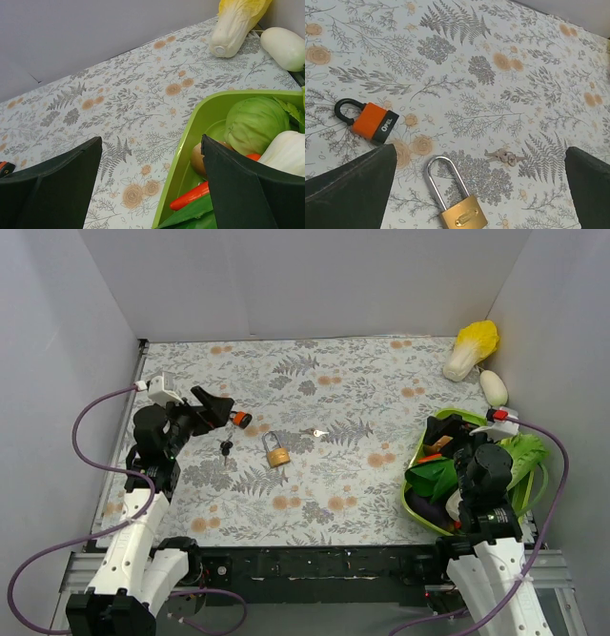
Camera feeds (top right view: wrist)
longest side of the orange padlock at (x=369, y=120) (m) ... 0.073
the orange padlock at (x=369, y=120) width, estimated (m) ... 0.042
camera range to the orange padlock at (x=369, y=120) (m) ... 0.346
